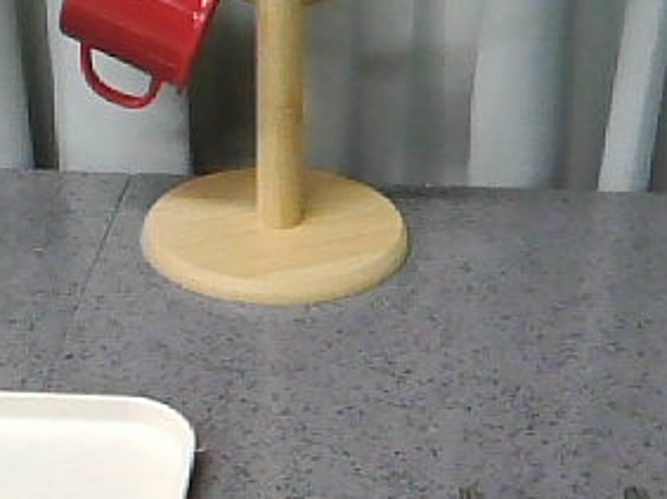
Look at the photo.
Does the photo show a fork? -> No.
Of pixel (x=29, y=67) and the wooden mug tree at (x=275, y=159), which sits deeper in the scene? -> Measured from the camera, the farther of pixel (x=29, y=67) and the wooden mug tree at (x=275, y=159) is pixel (x=29, y=67).
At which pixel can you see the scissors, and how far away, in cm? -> This photo doesn't show any scissors.
